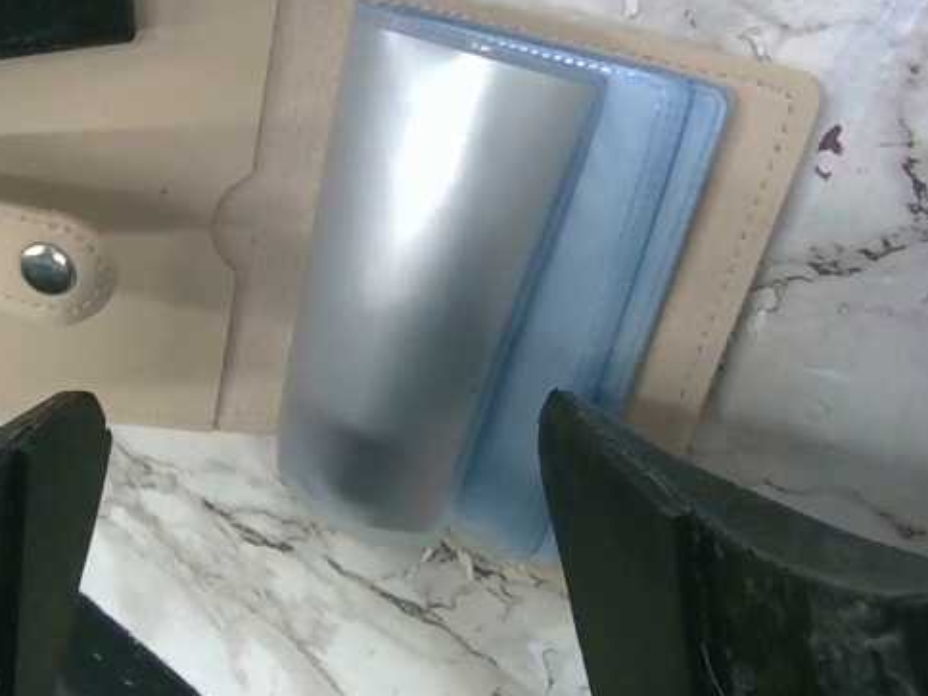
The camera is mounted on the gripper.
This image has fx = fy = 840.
How far away from the viewer does the tan bifold card holder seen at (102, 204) sit? I need it in inches. Return JSON.
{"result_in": 6.1}

Which way is the tan bifold card holder from the fingertips, left or right, and how far? I need it in inches. Return JSON. Positive means right.
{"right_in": -1.6}

